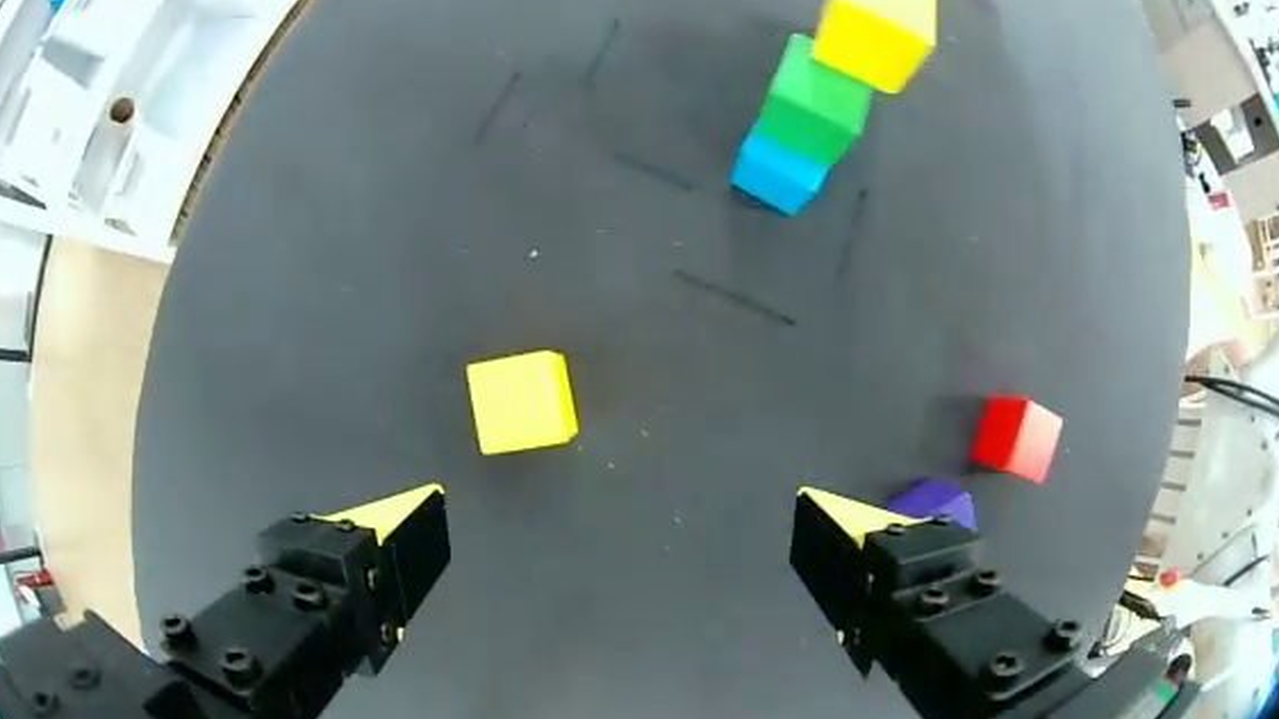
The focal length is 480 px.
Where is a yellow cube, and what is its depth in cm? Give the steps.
Position in the image: (522, 401)
Endpoints: (514, 355), (530, 449)
Span in the image = √((530 − 514)² + (449 − 355)²) = 95 px
Real span ≈ 3.2 cm
Depth = focal length × real span / span in the image = 480 × 3.2 / 95 = 16.2 cm
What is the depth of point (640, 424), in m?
0.179
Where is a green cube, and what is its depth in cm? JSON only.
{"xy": [815, 105], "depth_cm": 12.8}
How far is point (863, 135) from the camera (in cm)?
18.6
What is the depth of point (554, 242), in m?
0.188
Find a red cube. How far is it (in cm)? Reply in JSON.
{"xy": [1018, 435], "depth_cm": 14.0}
